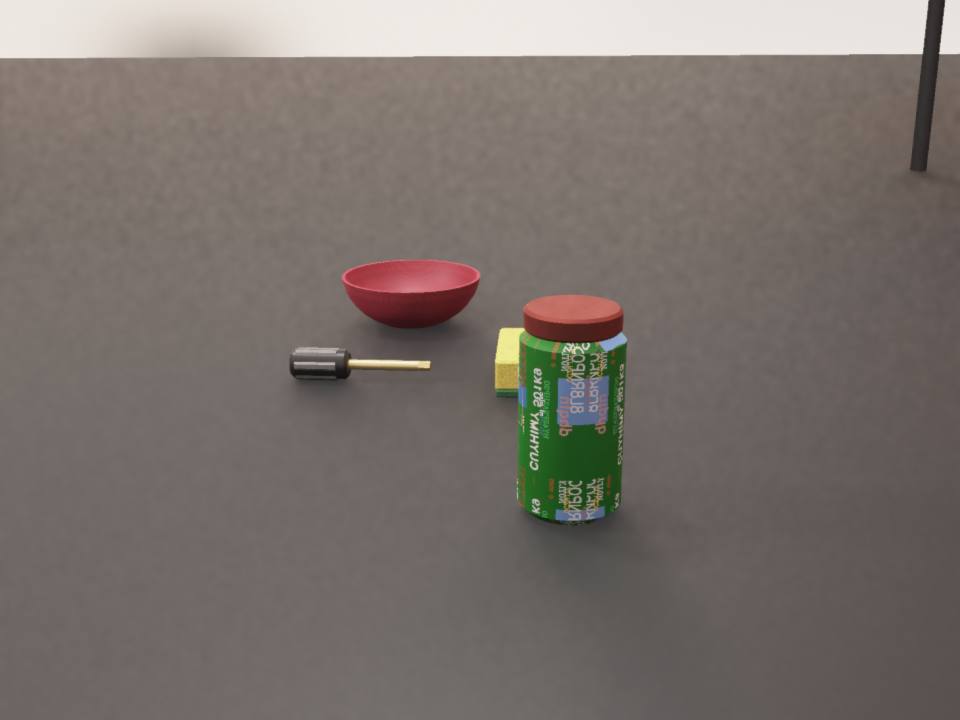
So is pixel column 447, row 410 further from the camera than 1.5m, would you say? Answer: No
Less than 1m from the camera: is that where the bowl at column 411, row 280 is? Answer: No
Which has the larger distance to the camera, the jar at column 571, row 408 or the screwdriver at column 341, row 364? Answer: The screwdriver
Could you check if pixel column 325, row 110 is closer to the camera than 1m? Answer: No
